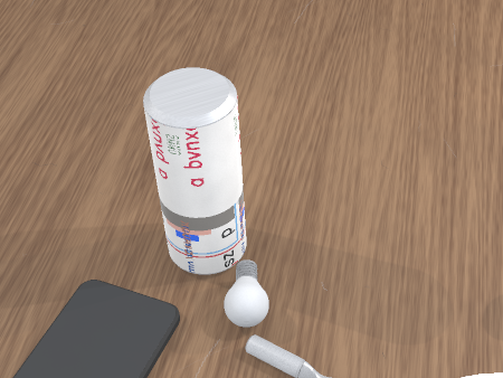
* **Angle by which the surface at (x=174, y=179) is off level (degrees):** 90 deg
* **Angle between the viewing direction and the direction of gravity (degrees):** 45 deg
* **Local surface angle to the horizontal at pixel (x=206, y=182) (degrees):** 90 deg
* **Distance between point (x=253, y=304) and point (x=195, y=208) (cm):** 6.8 centimeters
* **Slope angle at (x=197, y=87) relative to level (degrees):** 0 deg
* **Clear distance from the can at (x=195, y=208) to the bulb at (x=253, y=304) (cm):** 0.9 centimeters
